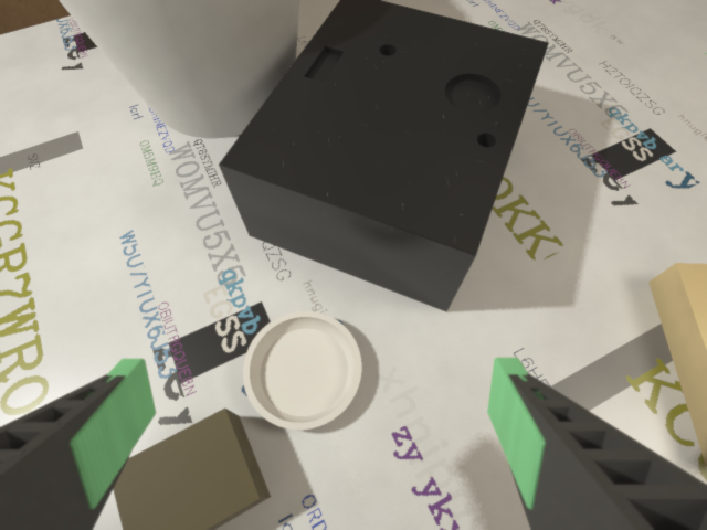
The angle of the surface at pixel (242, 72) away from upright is 10 degrees.
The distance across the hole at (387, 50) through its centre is 1.0 cm.
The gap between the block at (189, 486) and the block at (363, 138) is 9.7 cm.
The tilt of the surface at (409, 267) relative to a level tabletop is 90 degrees.
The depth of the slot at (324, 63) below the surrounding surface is 0.4 cm.
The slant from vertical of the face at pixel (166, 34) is 9 degrees.
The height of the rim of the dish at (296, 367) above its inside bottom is 0.8 cm.
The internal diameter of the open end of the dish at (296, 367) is 5.5 cm.
